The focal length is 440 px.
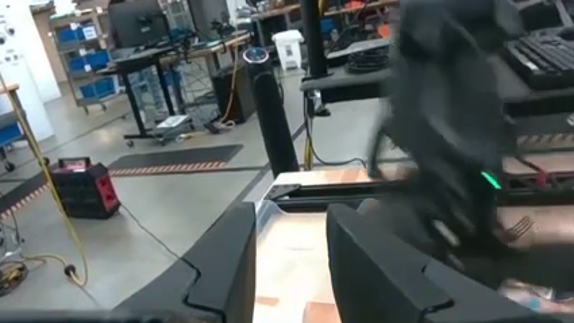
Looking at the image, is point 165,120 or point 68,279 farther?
point 165,120

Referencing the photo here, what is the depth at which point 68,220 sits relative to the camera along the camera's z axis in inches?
120.95

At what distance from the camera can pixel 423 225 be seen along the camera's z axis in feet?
0.982

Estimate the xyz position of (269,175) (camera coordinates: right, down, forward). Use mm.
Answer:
(-137, 97, 3241)

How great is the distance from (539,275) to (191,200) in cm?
295.3

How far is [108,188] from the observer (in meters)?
3.057

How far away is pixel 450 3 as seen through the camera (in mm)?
312

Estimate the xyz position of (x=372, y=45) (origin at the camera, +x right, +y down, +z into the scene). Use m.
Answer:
(0.235, -0.326, 1.232)

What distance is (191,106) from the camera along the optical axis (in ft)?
17.111

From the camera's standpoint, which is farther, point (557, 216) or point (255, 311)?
point (557, 216)

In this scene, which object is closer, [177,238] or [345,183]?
[345,183]

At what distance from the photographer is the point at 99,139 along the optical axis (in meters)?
5.042

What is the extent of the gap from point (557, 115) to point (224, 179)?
102.85 inches

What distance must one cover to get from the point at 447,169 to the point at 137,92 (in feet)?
16.667

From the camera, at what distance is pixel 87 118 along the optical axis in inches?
221.68

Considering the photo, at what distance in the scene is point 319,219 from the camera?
0.762 m

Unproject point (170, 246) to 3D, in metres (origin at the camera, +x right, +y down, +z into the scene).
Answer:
(-0.691, 0.502, 2.560)

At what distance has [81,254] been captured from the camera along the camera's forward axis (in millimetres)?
2646

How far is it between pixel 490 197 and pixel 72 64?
6.136m

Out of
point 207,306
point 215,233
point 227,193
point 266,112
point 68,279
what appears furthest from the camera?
point 227,193

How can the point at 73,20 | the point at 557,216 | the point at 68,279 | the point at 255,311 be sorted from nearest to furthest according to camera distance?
the point at 255,311 → the point at 557,216 → the point at 68,279 → the point at 73,20

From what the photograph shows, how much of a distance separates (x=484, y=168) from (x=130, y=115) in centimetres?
568.5

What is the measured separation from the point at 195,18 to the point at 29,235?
138.23 inches
